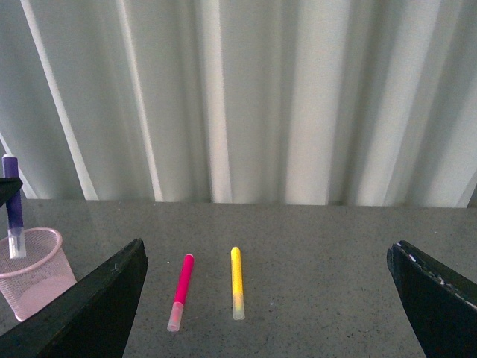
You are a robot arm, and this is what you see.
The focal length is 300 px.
To get to the pink pen at pixel x=182, y=286 in this view, which way must the purple pen at pixel x=17, y=247 slide, left or right?
=> Right.
Which horizontal direction in the frame should the gripper slide to get away from the pink cup at pixel x=35, y=279?
=> Right.
Does moving the gripper forward 0.37 m result in the fingertips stopping short of the purple pen at pixel x=17, y=247?
=> No.
